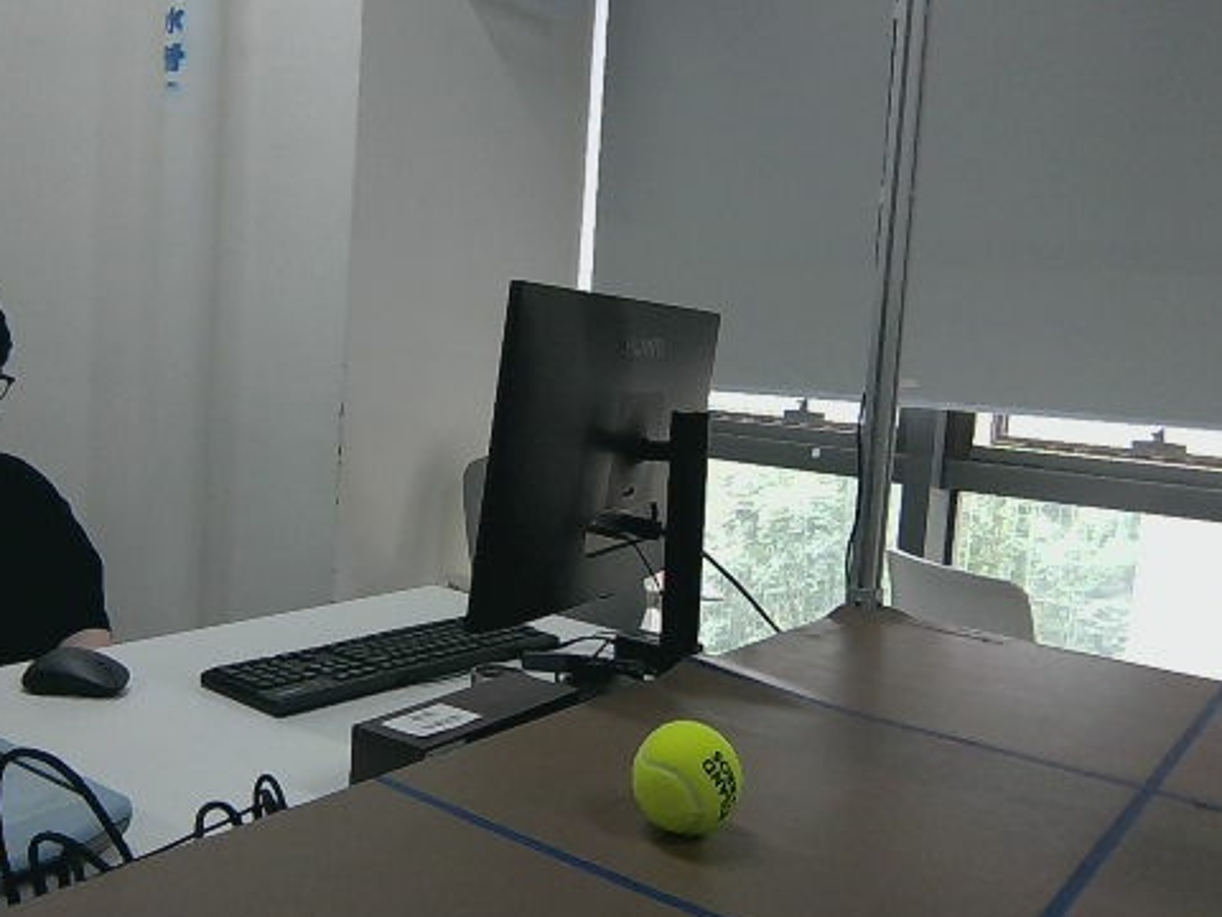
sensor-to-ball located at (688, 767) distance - 714 mm
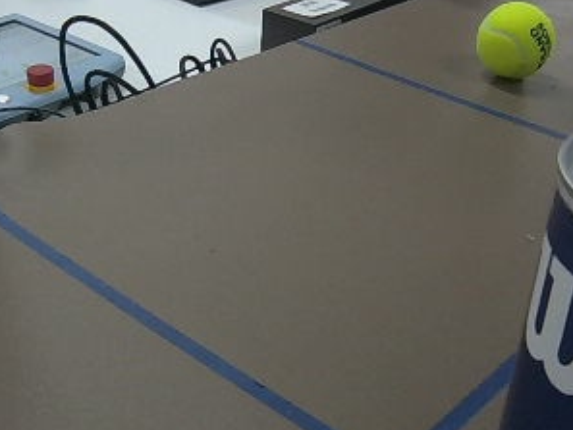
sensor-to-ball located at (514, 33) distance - 785 mm
